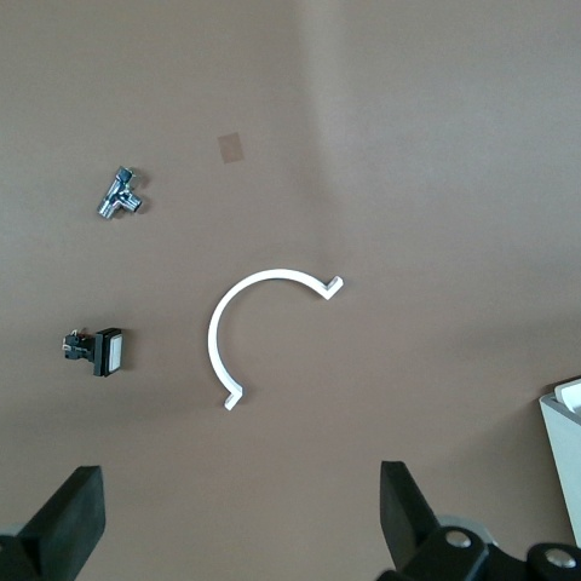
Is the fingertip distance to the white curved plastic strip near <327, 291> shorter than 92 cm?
Yep.
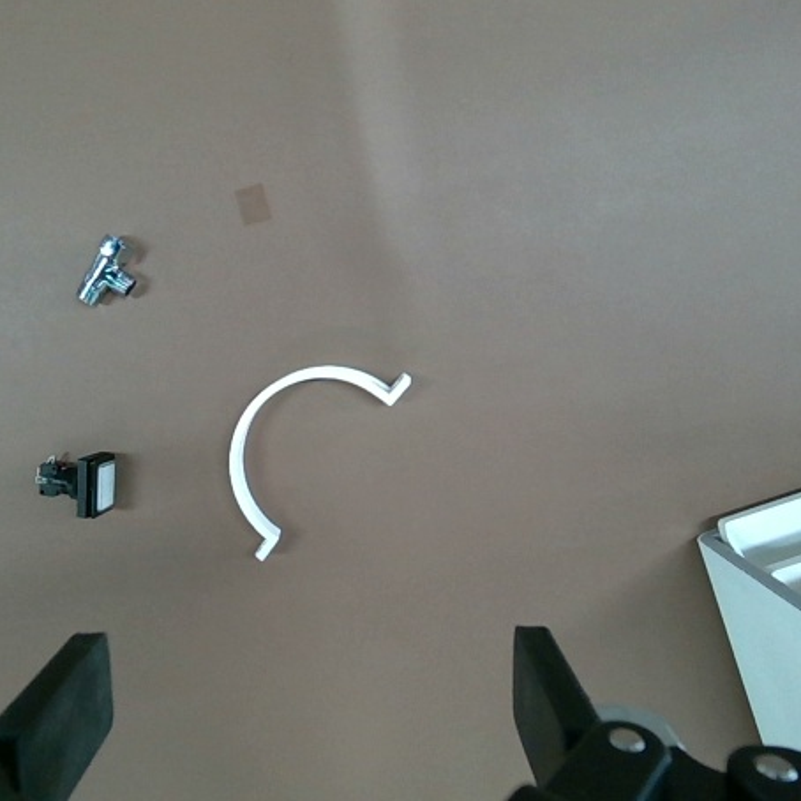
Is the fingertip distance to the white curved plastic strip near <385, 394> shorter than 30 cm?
Nope.
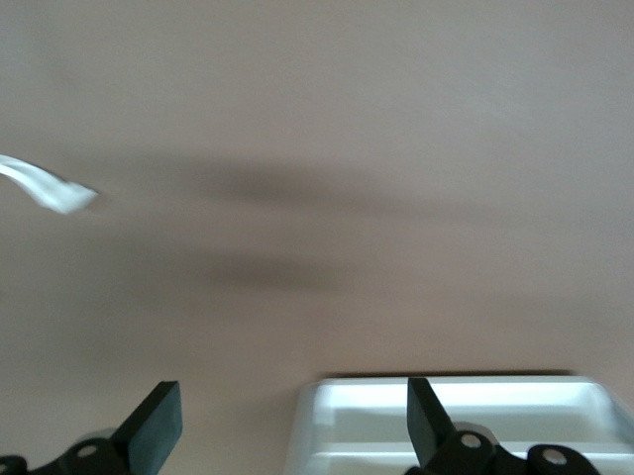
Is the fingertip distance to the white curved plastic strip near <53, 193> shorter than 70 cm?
Yep.
